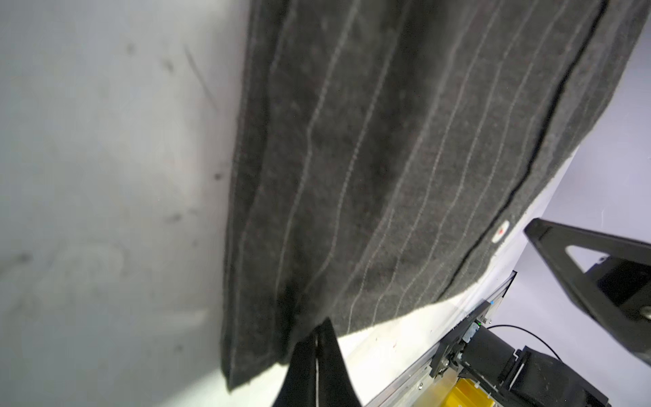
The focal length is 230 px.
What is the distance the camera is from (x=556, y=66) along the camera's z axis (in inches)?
3.33

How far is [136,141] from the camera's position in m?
0.045

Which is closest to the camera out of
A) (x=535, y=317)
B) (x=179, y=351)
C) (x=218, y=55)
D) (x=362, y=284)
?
(x=218, y=55)

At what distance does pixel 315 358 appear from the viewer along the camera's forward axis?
72 mm

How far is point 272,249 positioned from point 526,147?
0.117 meters

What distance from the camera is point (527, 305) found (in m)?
0.585

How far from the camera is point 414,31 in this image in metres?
0.052

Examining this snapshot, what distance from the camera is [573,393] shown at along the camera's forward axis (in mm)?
297

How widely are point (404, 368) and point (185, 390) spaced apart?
0.247m

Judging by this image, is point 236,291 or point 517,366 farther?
point 517,366

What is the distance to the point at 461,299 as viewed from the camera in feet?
0.975

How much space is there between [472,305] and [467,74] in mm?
421

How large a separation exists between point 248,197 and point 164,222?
2.0cm

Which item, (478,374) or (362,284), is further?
(478,374)

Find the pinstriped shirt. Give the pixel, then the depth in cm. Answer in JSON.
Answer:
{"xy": [387, 158], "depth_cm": 6.5}

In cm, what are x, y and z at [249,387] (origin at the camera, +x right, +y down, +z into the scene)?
(-3.0, 7.4, 9.7)

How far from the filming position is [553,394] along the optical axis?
0.296 metres

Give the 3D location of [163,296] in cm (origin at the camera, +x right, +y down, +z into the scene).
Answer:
(-4.2, 2.4, 6.1)
